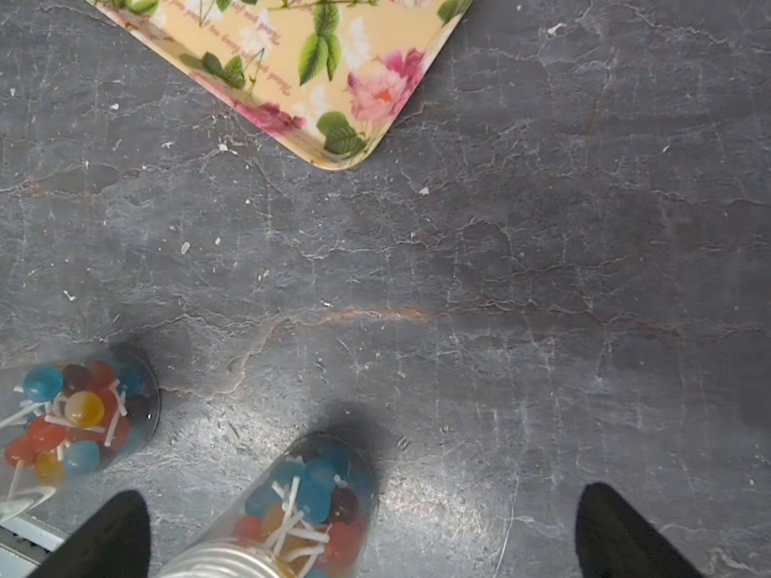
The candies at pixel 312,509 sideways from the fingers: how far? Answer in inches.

0.7 in left to line up with the candies at pixel 312,509.

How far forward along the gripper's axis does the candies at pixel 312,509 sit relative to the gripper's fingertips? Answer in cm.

Approximately 6.2 cm.

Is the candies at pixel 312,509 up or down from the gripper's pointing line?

For pointing at the candies at pixel 312,509, the required vertical shift in the gripper's frame is down.

